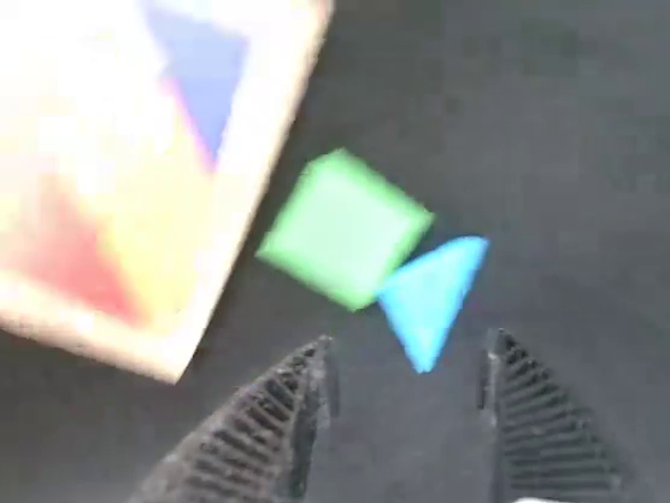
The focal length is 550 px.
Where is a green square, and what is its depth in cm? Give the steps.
Position in the image: (346, 228)
Opposite edges: (314, 287), (380, 175)
Apparent size = sqrt((380 - 314)**2 + (287 - 175)**2) = 130 px
True size ~ 4.2 cm
Distance = focal length * true size / apparent size = 550 * 4.2 / 130 = 17.8 cm
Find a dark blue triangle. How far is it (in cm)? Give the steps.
Position in the image: (205, 54)
Opposite edges: (177, 84), (246, 50)
Apparent size = sqrt((246 - 177)**2 + (84 - 50)**2) = 77 px
True size ~ 2.2 cm
Distance = focal length * true size / apparent size = 550 * 2.2 / 77 = 15.7 cm
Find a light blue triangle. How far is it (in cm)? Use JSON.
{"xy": [422, 296], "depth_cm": 17.7}
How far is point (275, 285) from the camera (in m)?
0.179
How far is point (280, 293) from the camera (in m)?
0.180
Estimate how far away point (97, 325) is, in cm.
17.2
